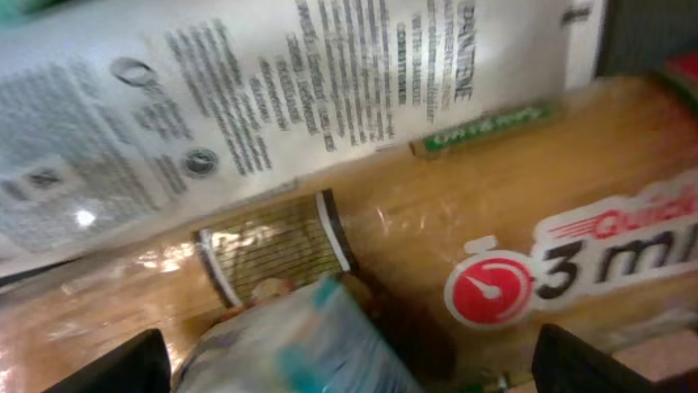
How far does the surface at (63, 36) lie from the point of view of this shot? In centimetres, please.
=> Estimated at 7.7 centimetres.
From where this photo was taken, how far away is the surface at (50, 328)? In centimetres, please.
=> Approximately 10.2 centimetres.
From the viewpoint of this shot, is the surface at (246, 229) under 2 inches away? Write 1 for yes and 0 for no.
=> 0
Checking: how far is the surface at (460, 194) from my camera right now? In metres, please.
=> 0.092 metres.
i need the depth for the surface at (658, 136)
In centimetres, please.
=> Its depth is about 8.8 centimetres.
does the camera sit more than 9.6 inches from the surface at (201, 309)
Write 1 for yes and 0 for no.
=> 0
